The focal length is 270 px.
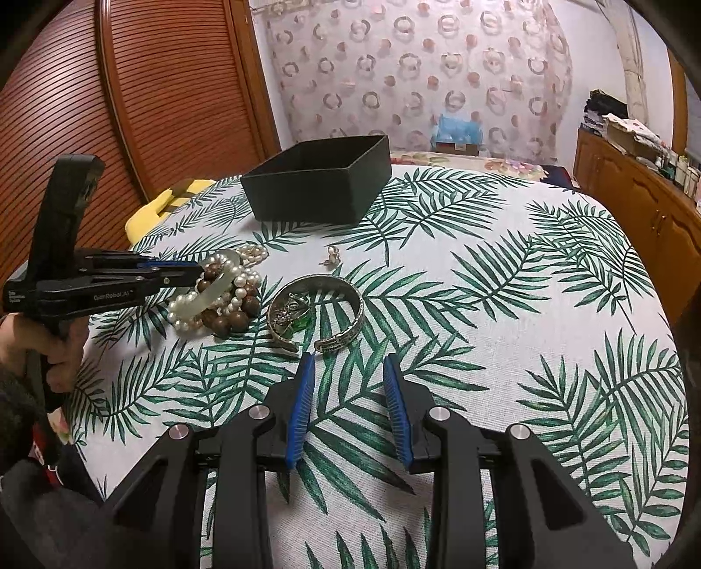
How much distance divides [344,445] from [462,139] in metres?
2.03

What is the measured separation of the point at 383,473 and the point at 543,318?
13.2 cm

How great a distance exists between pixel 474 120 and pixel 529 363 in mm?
2101

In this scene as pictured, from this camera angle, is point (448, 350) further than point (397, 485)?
Yes

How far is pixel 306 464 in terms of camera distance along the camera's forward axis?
10.8cm

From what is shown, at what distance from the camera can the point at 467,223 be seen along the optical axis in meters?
0.22

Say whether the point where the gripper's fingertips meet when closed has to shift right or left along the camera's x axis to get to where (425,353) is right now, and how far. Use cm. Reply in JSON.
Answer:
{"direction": "right", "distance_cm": 4.1}

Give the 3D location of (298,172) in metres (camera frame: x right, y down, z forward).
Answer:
(-0.046, -0.111, 0.222)

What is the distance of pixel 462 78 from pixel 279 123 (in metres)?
1.57

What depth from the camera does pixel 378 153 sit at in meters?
0.26

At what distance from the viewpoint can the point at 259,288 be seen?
0.20 m

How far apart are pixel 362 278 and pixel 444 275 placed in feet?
0.19

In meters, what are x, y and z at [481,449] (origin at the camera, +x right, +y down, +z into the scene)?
(0.040, 0.046, 0.064)

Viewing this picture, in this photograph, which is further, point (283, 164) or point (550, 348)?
point (283, 164)

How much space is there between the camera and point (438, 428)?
0.233 feet

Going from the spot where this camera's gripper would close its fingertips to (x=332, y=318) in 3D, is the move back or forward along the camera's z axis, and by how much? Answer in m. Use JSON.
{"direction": "forward", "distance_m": 0.042}

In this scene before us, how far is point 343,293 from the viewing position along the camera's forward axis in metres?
0.18

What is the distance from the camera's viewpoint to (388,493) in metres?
0.09

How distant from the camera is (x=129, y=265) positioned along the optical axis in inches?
7.20

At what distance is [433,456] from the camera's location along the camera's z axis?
63 millimetres

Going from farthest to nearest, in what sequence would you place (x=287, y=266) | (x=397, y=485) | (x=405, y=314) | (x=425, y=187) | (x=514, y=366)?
1. (x=425, y=187)
2. (x=287, y=266)
3. (x=405, y=314)
4. (x=514, y=366)
5. (x=397, y=485)

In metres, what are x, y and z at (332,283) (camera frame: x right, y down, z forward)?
(-0.012, -0.008, 0.184)

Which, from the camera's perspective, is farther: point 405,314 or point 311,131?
point 311,131

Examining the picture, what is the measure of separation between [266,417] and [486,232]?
219 mm

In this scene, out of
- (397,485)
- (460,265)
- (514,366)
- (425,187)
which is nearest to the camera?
(397,485)

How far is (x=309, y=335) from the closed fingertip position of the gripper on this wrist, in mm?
45

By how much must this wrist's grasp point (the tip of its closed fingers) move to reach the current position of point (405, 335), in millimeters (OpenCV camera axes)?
(32, -14, 24)
